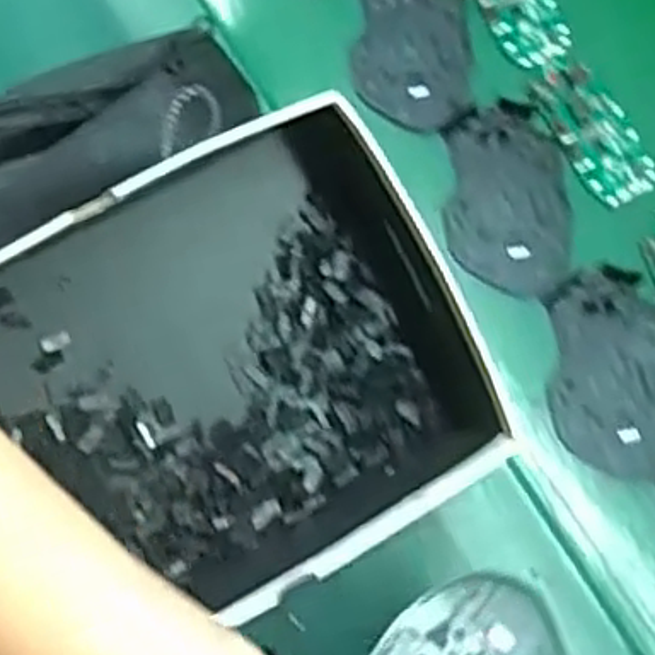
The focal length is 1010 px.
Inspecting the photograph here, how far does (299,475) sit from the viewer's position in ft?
1.778

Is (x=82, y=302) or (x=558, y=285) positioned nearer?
(x=82, y=302)

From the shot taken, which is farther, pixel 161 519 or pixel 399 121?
pixel 399 121

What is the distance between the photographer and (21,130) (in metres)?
0.505

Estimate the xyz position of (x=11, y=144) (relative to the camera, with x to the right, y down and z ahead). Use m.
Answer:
(-0.163, -0.094, 0.508)

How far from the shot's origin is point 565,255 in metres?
0.587

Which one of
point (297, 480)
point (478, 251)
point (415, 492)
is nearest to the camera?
point (415, 492)

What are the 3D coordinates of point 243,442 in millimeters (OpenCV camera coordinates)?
(-45, 60, 541)

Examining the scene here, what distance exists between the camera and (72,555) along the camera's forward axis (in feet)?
1.197

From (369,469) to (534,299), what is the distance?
14.2cm

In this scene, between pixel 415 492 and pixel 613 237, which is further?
pixel 613 237

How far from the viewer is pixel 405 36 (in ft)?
2.028

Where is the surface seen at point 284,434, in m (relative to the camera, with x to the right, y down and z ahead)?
(-0.023, 0.056, 0.543)

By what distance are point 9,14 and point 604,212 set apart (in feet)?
1.783

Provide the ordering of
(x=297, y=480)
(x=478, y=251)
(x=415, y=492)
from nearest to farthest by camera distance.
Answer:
(x=415, y=492), (x=297, y=480), (x=478, y=251)

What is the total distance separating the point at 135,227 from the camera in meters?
0.527

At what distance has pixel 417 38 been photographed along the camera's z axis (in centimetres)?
61.8

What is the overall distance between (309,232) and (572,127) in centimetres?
18.7

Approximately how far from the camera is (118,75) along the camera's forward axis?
53.7 centimetres

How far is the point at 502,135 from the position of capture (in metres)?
0.607

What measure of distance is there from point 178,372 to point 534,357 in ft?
0.661

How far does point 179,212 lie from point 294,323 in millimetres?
84

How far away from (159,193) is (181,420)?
120mm
